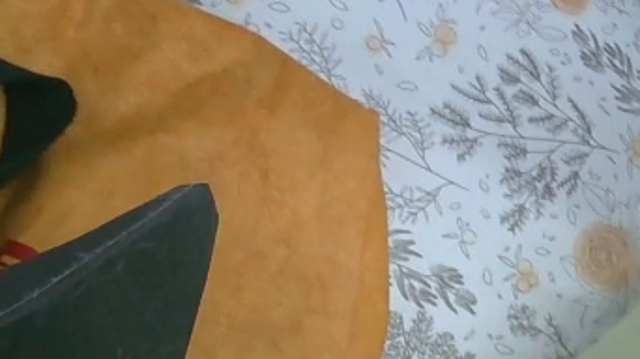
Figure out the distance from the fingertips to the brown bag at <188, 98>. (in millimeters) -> Distance is 169 millimeters.
